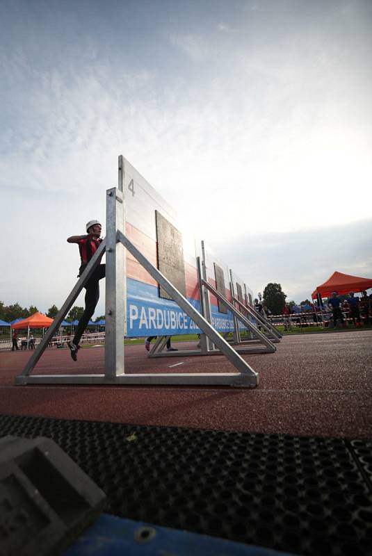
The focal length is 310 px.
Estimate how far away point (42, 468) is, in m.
1.095
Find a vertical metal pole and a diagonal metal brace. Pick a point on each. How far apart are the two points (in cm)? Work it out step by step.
Vertical metal pole: at (115, 286), depth ≈ 276.0 cm
Diagonal metal brace: at (189, 310), depth ≈ 263.5 cm
Difference across the image ≈ 69.5 cm
Depth difference = 276.0 - 263.5 = 12.5 cm
Straight-line distance = √(difference across the image² + depth difference²) = √(69.5² + 12.5²) = 70.6 cm
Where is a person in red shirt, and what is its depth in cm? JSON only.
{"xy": [94, 280], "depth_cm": 390.2}
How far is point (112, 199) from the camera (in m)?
2.980
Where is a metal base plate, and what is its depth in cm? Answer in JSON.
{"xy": [147, 379], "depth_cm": 259.1}
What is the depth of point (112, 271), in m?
2.801
